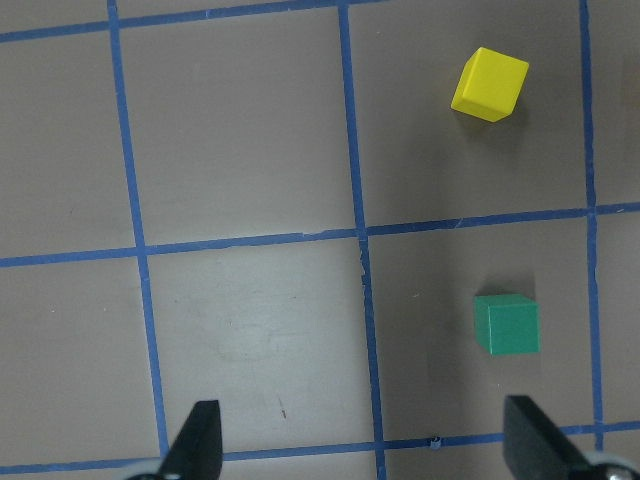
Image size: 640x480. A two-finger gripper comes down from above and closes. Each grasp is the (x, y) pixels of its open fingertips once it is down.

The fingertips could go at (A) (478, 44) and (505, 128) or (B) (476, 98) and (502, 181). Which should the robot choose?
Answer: A

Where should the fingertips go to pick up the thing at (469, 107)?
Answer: [[450, 77], [519, 101]]

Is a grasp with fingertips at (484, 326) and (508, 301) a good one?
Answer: No

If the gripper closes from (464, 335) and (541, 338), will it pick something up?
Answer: Yes

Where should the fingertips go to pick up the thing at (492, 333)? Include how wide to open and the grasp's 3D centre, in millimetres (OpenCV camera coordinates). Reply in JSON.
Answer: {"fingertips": [[489, 358], [514, 282]], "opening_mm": 83, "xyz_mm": [182, 84, 474]}

